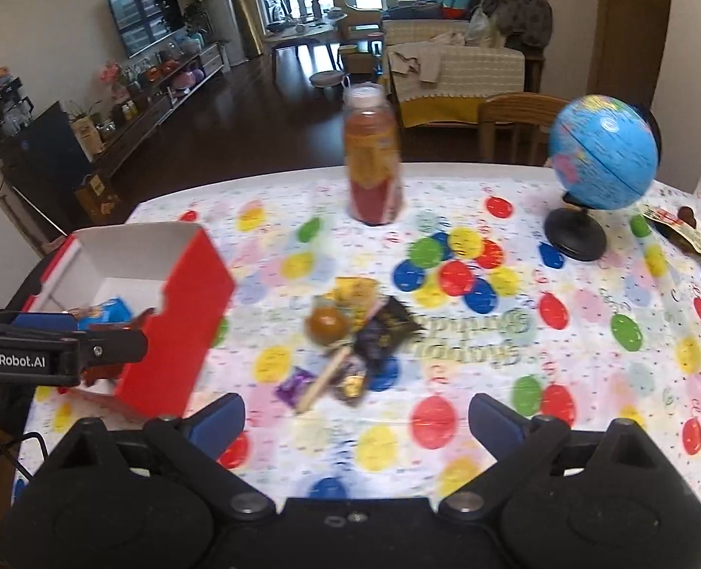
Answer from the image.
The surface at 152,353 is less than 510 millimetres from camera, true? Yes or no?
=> Yes.
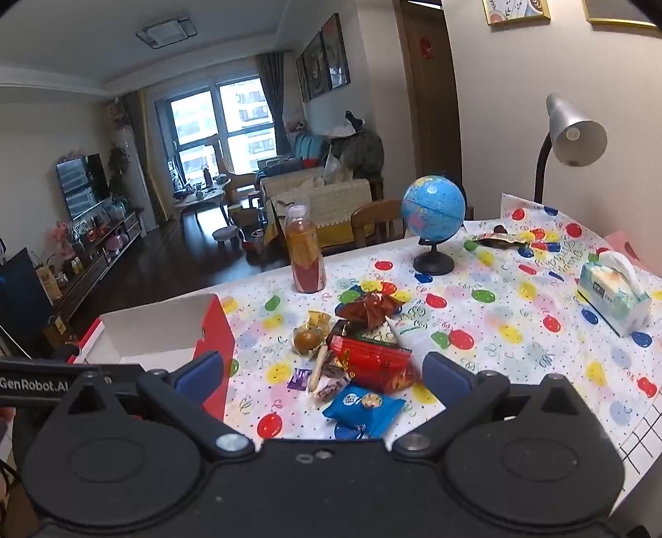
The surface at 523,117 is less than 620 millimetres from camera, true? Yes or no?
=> No.
